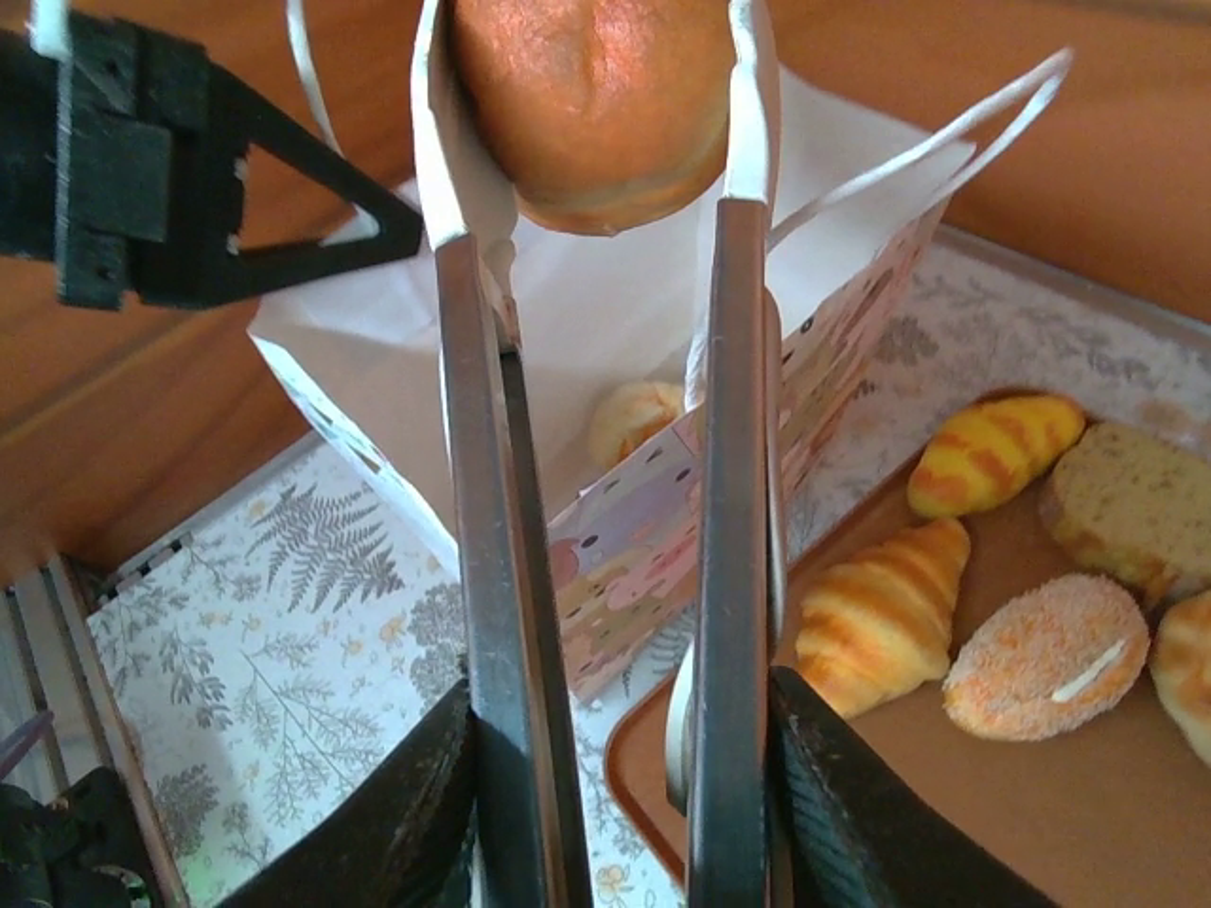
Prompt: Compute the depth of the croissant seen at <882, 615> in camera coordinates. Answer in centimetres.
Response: Roughly 38.3 centimetres

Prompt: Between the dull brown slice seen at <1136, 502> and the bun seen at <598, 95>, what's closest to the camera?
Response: The bun

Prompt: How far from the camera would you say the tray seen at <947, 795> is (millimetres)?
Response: Roughly 369 millimetres

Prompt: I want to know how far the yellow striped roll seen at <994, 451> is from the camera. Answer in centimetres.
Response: Roughly 43.7 centimetres

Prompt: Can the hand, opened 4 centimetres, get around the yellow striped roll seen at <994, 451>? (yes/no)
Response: No

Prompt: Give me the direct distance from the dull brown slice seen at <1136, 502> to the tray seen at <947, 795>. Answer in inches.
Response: Roughly 7.8 inches

